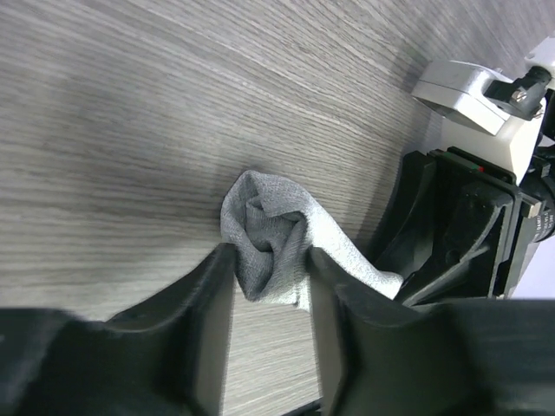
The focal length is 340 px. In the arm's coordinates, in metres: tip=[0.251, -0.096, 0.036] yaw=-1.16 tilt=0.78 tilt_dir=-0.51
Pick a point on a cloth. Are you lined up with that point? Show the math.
Cloth: pixel (270, 217)
Where the gripper would land if lowered straight down: (270, 251)
Gap right in the picture ≈ 0.004 m
Gap up in the picture ≈ 0.014 m
Picture right, in the arm's axes = (cos(yaw), sin(yaw)) = (cos(-1.16), sin(-1.16)) = (0.399, -0.917)
Picture up, in the arm's axes = (-sin(yaw), cos(yaw)) = (0.917, 0.399)
Move = gap right × picture right + gap up × picture up = 0.004 × (0.399, -0.917) + 0.014 × (0.917, 0.399) = (0.014, 0.002) m
New position = tip + move = (0.251, -0.096) + (0.014, 0.002) = (0.265, -0.094) m
Distance to move = √(0.014² + 0.002²) = 0.014 m
Lined up (within 0.02 m)? 0.014 < 0.02, so yes
